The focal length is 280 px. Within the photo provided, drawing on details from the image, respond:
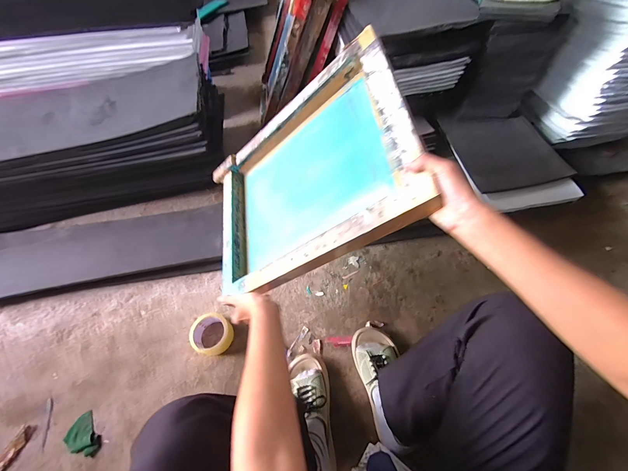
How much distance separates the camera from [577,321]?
0.896ft

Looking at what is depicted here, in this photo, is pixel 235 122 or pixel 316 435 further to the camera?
pixel 235 122

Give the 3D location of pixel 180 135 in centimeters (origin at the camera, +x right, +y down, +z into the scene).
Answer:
(-33.8, -25.3, 70.8)

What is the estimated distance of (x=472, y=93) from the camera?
810 millimetres

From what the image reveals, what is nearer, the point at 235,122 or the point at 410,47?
the point at 410,47

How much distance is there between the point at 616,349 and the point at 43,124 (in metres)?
1.197

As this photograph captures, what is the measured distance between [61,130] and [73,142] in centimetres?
7.0

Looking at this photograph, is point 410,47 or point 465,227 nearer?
point 465,227

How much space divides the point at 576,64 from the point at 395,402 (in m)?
1.003

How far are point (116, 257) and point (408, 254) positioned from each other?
0.862 meters

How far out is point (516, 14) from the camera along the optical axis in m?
0.630

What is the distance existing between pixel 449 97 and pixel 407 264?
514 mm

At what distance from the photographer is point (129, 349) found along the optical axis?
0.728 m

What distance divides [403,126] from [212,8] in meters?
1.693

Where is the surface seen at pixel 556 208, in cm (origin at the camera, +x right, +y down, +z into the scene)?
(72.7, -8.0, 84.0)

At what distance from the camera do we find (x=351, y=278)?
0.790m

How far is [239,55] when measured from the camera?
1.394 meters

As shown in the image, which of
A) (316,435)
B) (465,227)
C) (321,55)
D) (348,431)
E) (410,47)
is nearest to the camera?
(465,227)

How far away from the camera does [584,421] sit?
0.541 m

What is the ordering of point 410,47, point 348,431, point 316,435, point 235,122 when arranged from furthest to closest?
1. point 235,122
2. point 410,47
3. point 348,431
4. point 316,435

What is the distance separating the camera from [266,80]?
1.212m

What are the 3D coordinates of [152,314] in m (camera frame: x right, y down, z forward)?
(-0.446, 0.217, 0.773)

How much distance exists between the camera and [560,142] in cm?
90.2
